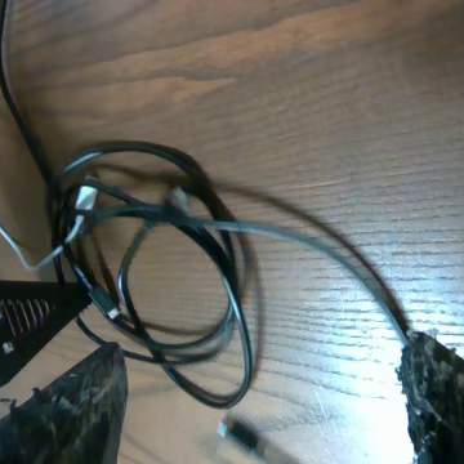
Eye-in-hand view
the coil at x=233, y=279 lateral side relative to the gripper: Left
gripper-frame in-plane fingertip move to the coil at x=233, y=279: Left by 1.2 centimetres, down by 5.3 centimetres
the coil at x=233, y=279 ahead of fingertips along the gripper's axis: 13.3 centimetres
